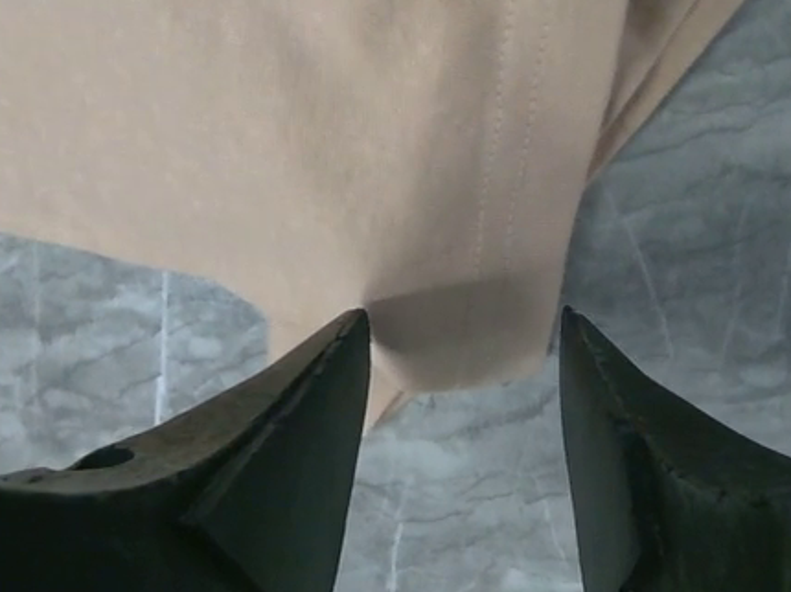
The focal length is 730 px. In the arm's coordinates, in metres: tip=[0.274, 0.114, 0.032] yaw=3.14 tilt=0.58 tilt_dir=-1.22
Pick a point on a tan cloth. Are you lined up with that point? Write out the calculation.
Tan cloth: at (286, 50)
Going straight down, the gripper lands at: (474, 307)
Error right in the picture ≈ -0.034 m
Error up in the picture ≈ 0.055 m
Picture right, in the arm's axes = (cos(yaw), sin(yaw)) = (cos(3.14), sin(3.14)) = (-1.000, 0.002)
Picture up, in the arm's axes = (-sin(yaw), cos(yaw)) = (-0.002, -1.000)
Move = error right * picture right + error up * picture up = -0.034 * (-1.000, 0.002) + 0.055 * (-0.002, -1.000) = (0.034, -0.055) m
Target = tip + move = (0.274, 0.114) + (0.034, -0.055) = (0.308, 0.059) m
Distance to move = sqrt(0.034^2 + (-0.055)^2) = 0.065 m
Lined up (within 0.02 m)? 0.065 >= 0.02, so no
